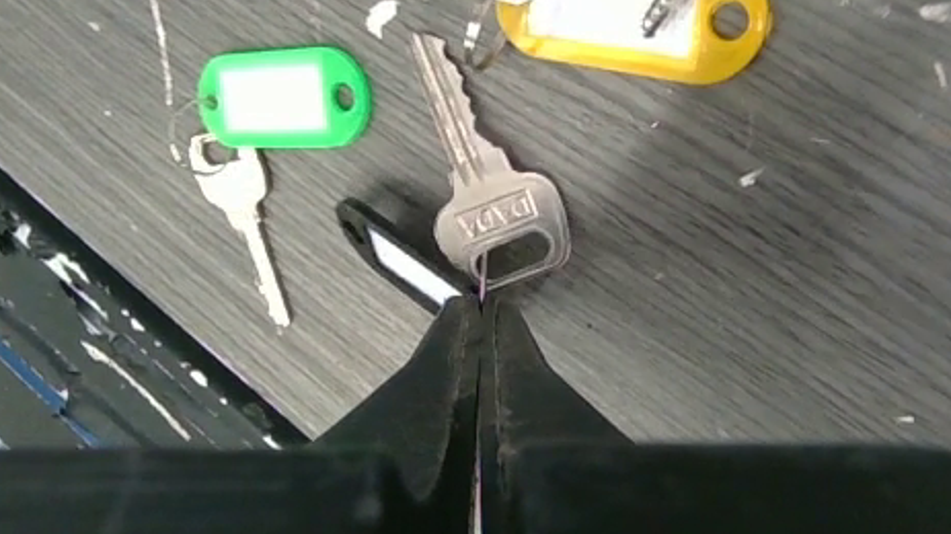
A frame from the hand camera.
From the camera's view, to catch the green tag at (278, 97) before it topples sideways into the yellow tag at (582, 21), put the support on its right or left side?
Right.

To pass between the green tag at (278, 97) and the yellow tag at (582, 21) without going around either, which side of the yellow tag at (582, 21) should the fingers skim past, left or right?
Left.

